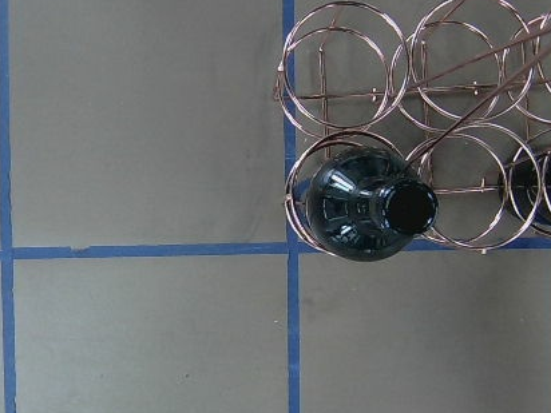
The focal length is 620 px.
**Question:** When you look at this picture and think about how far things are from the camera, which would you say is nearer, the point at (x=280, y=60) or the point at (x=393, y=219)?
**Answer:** the point at (x=393, y=219)

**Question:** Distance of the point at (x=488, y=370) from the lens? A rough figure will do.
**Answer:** 0.54 m

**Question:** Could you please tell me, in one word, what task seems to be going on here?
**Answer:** Racking

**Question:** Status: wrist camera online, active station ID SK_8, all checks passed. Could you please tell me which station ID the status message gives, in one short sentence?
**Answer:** The active station ID is SK_8.

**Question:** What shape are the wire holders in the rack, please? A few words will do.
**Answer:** Round, ring-like loops

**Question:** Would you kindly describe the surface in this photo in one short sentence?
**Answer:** It is a flat grey surface marked with lines of blue tape.

